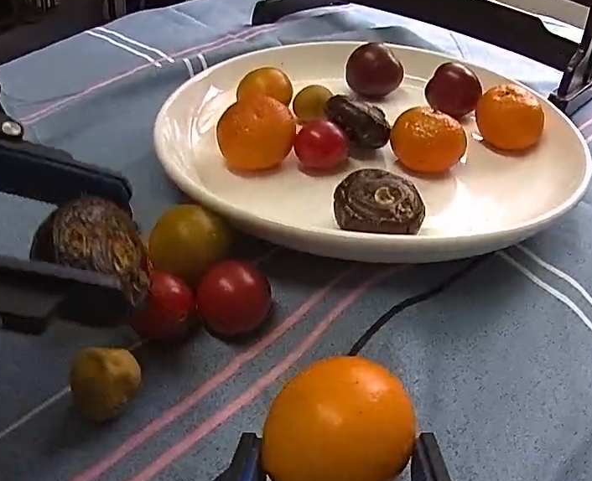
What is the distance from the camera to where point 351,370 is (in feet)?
0.38

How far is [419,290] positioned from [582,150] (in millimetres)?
144

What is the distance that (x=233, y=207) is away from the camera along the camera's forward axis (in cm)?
21.9

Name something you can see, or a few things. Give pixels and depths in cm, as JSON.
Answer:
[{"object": "white ceramic plate", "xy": [505, 234], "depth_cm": 20.2}]

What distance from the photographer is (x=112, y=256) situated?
0.494 ft

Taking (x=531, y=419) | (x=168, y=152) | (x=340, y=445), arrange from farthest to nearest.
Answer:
(x=168, y=152), (x=531, y=419), (x=340, y=445)

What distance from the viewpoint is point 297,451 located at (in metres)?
0.11

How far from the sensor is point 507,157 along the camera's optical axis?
0.31m

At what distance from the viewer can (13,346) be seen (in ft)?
0.68

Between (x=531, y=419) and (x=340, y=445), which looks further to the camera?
(x=531, y=419)

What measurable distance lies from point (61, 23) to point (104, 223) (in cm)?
213.4

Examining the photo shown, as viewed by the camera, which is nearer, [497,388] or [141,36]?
[497,388]

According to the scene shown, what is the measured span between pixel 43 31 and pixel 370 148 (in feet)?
6.59

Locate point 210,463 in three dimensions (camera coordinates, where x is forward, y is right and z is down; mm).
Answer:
(168, -31, 77)

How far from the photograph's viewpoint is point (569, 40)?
0.39 meters

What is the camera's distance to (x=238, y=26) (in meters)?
0.54

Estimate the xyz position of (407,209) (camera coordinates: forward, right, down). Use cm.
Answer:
(22.9, 5.0, -1.5)

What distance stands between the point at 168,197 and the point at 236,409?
0.14 m
